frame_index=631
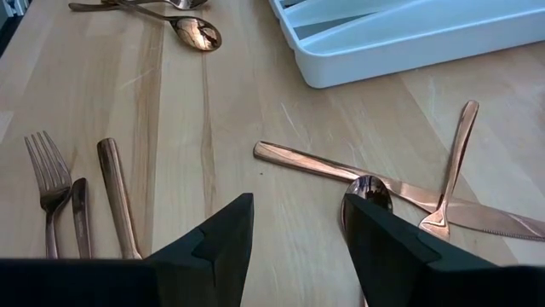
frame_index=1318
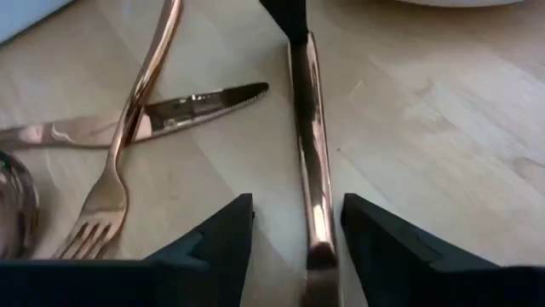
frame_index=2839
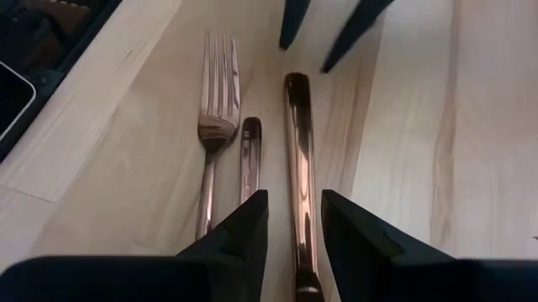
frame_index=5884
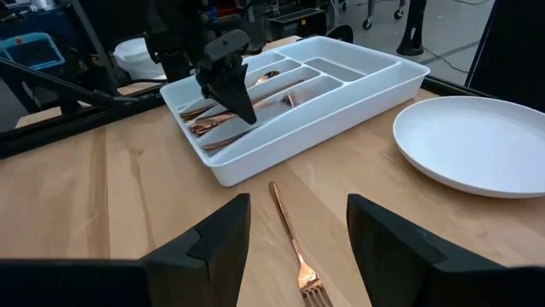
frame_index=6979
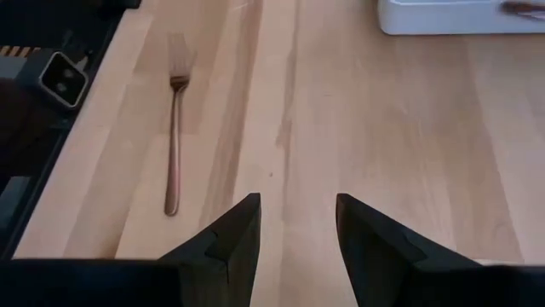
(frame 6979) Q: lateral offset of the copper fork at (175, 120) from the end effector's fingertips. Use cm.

The TCP must translate sideways to align with the copper fork at (175, 120), by 11.3 cm to the left.

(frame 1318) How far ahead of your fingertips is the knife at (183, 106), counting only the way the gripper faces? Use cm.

Counting only the direction the gripper points, the knife at (183, 106) is ahead of the jaw tips by 3.6 cm.

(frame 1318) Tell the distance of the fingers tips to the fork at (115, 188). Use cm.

The Euclidean distance from the gripper fingertips to the fork at (115, 188) is 8.0 cm.

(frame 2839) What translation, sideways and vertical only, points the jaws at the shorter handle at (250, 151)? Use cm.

To center the shorter handle at (250, 151) on the tool axis, the gripper moves 2.1 cm to the left and 0.6 cm up.

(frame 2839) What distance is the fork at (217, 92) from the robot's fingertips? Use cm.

The gap from the gripper tips to the fork at (217, 92) is around 8.5 cm.

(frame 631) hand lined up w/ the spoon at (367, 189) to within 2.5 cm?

no

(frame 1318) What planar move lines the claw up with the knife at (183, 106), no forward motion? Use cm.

To aim the arm at the knife at (183, 106), jog it 5.4 cm to the left and 3.1 cm up.

